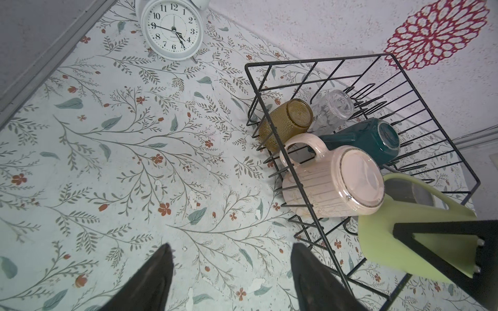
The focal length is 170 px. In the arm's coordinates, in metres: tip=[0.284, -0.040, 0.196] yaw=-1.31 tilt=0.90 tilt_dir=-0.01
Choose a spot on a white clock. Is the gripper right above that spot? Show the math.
White clock: pixel (172, 29)
Where the gripper would land: (197, 237)
Gap right in the image ≈ -0.072 m
Gap up in the image ≈ 0.297 m
Image right, in the arm's axes = (cos(yaw), sin(yaw)) = (cos(-1.31), sin(-1.31)) = (0.258, -0.966)
Image up, in the arm's axes = (-sin(yaw), cos(yaw)) = (0.966, 0.258)
Move = gap right · image right + gap up · image up = -0.072 · (0.258, -0.966) + 0.297 · (0.966, 0.258) = (0.268, 0.146) m
Goal = tip + move = (0.284, -0.040) + (0.268, 0.146) = (0.552, 0.106) m
Distance to move = √(0.268² + 0.146²) = 0.305 m
Lined up (within 0.02 m)? 0.305 ≥ 0.02, so no
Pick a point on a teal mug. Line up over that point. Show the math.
Teal mug: pixel (371, 140)
Where the gripper would land: (197, 237)
Gap right in the image ≈ 0.233 m
Gap up in the image ≈ 0.126 m
Image right, in the arm's axes = (cos(yaw), sin(yaw)) = (cos(-1.31), sin(-1.31)) = (0.258, -0.966)
Image up, in the arm's axes = (-sin(yaw), cos(yaw)) = (0.966, 0.258)
Move = gap right · image right + gap up · image up = 0.233 · (0.258, -0.966) + 0.126 · (0.966, 0.258) = (0.182, -0.193) m
Goal = tip + move = (0.284, -0.040) + (0.182, -0.193) = (0.466, -0.233) m
Distance to move = √(0.182² + (-0.193)²) = 0.265 m
Lined up before the move (within 0.02 m)? 0.265 ≥ 0.02, so no
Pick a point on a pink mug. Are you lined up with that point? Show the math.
Pink mug: pixel (337, 185)
Where the gripper would land: (197, 237)
Gap right in the image ≈ 0.142 m
Gap up in the image ≈ 0.055 m
Image right, in the arm's axes = (cos(yaw), sin(yaw)) = (cos(-1.31), sin(-1.31)) = (0.258, -0.966)
Image up, in the arm's axes = (-sin(yaw), cos(yaw)) = (0.966, 0.258)
Move = gap right · image right + gap up · image up = 0.142 · (0.258, -0.966) + 0.055 · (0.966, 0.258) = (0.090, -0.123) m
Goal = tip + move = (0.284, -0.040) + (0.090, -0.123) = (0.374, -0.163) m
Distance to move = √(0.090² + (-0.123)²) = 0.152 m
Lined up (within 0.02 m)? 0.152 ≥ 0.02, so no
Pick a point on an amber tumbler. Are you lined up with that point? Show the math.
Amber tumbler: pixel (285, 121)
Where the gripper would land: (197, 237)
Gap right in the image ≈ 0.108 m
Gap up in the image ≈ 0.152 m
Image right, in the arm's axes = (cos(yaw), sin(yaw)) = (cos(-1.31), sin(-1.31)) = (0.258, -0.966)
Image up, in the arm's axes = (-sin(yaw), cos(yaw)) = (0.966, 0.258)
Move = gap right · image right + gap up · image up = 0.108 · (0.258, -0.966) + 0.152 · (0.966, 0.258) = (0.175, -0.065) m
Goal = tip + move = (0.284, -0.040) + (0.175, -0.065) = (0.459, -0.105) m
Distance to move = √(0.175² + (-0.065)²) = 0.187 m
Lined up (within 0.02 m)? 0.187 ≥ 0.02, so no
